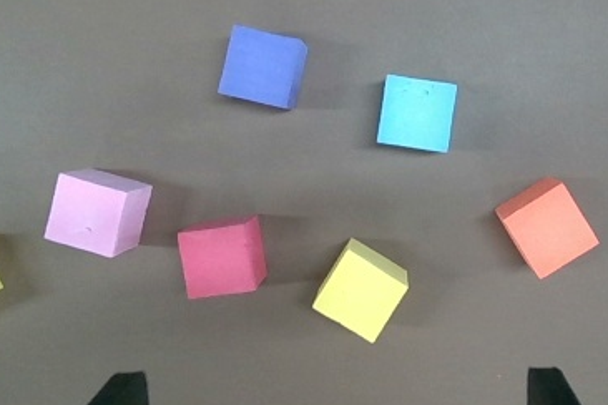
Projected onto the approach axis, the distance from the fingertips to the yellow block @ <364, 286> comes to 15 in.
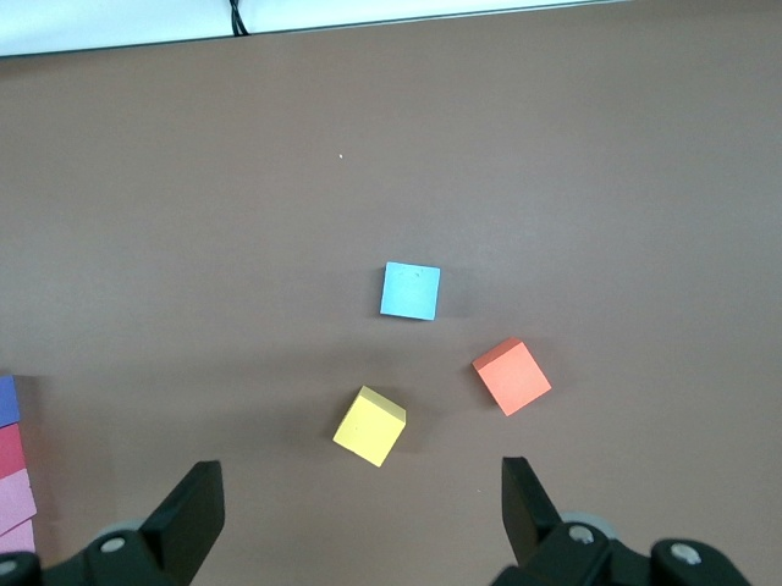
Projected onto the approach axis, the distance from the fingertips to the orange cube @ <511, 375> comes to 14 in.
